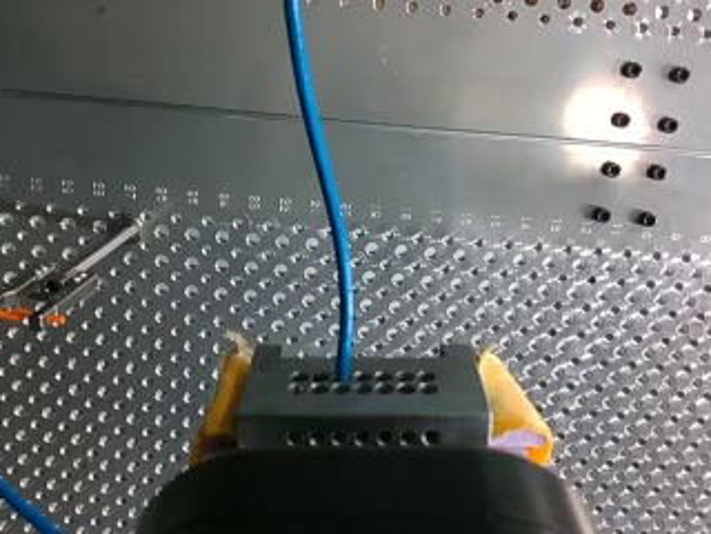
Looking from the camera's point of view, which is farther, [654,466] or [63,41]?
[654,466]

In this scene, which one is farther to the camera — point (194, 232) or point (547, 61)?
point (194, 232)

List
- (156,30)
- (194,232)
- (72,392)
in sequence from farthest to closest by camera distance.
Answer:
(72,392), (194,232), (156,30)

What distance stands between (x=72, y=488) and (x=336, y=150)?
0.32 m

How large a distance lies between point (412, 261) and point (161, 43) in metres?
0.21

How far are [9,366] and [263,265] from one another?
0.637 feet

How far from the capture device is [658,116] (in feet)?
1.40

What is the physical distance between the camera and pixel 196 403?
47.8cm

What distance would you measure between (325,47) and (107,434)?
311mm

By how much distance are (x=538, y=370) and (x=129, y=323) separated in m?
0.29

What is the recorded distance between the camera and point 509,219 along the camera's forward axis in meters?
0.44

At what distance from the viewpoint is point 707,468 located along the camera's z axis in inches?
19.66

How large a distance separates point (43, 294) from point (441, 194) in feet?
0.80

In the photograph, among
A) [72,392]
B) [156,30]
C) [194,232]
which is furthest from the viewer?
[72,392]

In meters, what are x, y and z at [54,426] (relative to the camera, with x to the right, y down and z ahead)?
(-0.218, 0.115, 0.482)

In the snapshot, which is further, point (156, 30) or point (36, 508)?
point (36, 508)

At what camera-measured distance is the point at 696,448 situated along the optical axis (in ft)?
1.62

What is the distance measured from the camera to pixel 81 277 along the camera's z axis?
13.23 inches

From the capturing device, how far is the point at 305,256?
1.472 ft

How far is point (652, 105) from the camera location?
42.4cm

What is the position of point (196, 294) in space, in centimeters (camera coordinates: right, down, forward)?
(-10.9, 1.9, 45.6)

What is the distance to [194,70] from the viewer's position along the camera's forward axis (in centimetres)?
41.4

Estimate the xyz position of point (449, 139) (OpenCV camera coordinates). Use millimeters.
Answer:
(60, -81, 428)
